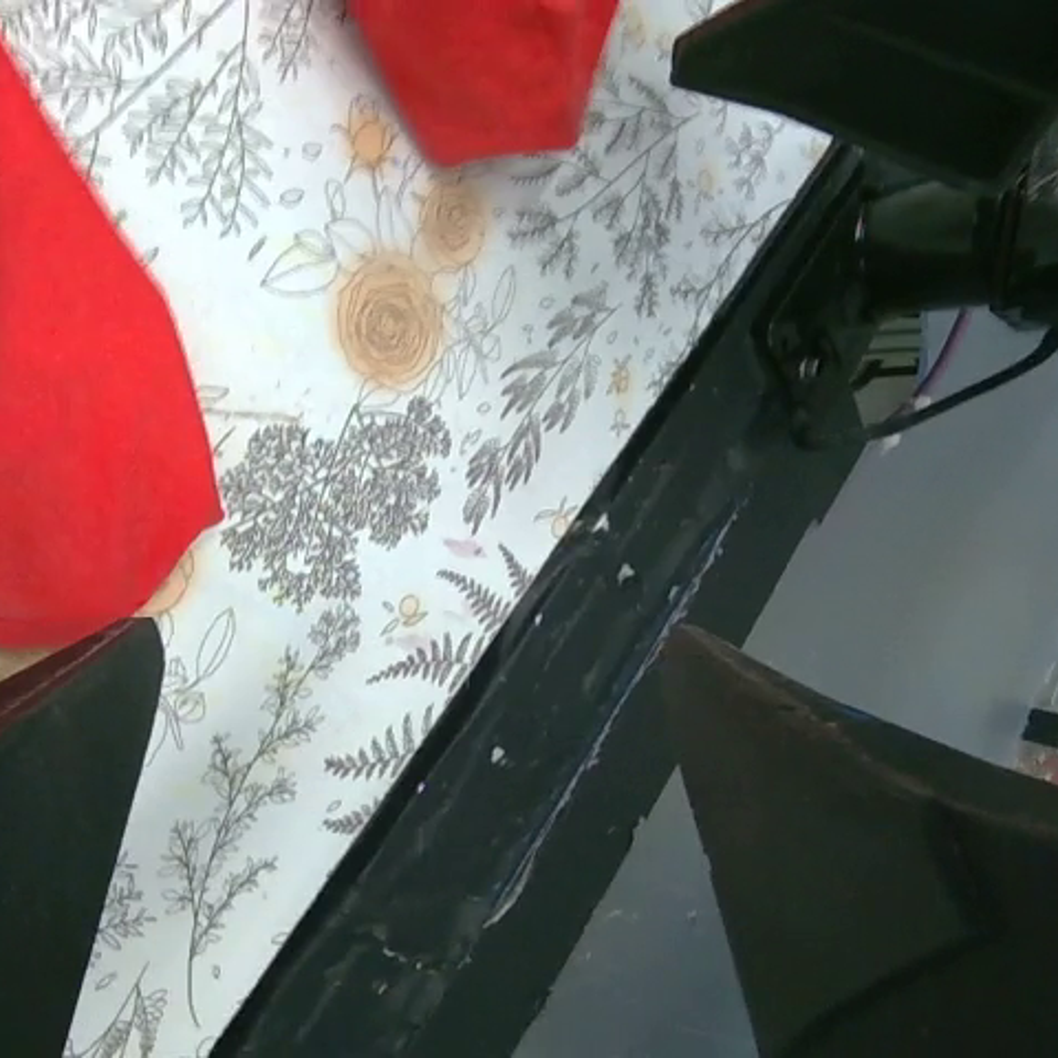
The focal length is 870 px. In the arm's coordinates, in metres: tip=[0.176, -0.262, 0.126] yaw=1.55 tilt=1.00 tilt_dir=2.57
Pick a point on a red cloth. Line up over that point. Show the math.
Red cloth: pixel (490, 78)
Where the gripper would land: (164, 579)
Error right in the picture ≈ 0.080 m
Error up in the picture ≈ 0.139 m
Picture right, in the arm's axes = (cos(yaw), sin(yaw)) = (cos(1.55), sin(1.55)) = (0.021, 1.000)
Picture up, in the arm's axes = (-sin(yaw), cos(yaw)) = (-1.000, 0.021)
Move = error right · picture right + error up · picture up = 0.080 · (0.021, 1.000) + 0.139 · (-1.000, 0.021) = (-0.137, 0.083) m
New position = tip + move = (0.176, -0.262) + (-0.137, 0.083) = (0.039, -0.179) m
Length of the move = √((-0.137)² + 0.083²) = 0.160 m
Already lined up (within 0.02 m)? 0.160 ≥ 0.02, so no
